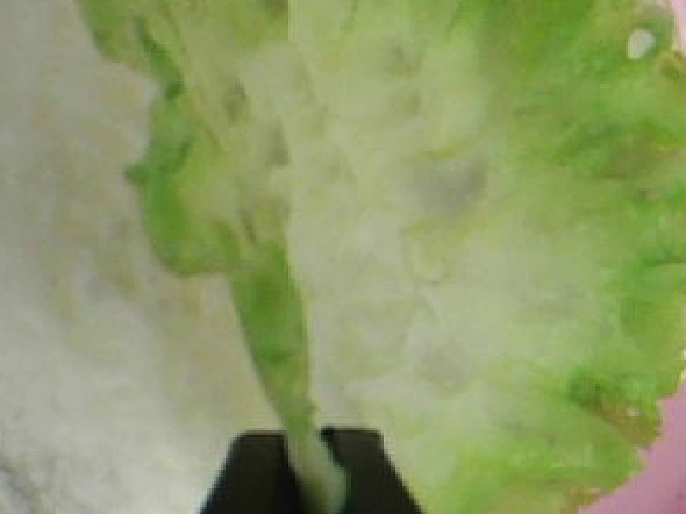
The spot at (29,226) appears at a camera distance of 14.1 cm.
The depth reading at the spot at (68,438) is 14.6 cm.
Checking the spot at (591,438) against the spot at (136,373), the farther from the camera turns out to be the spot at (591,438).
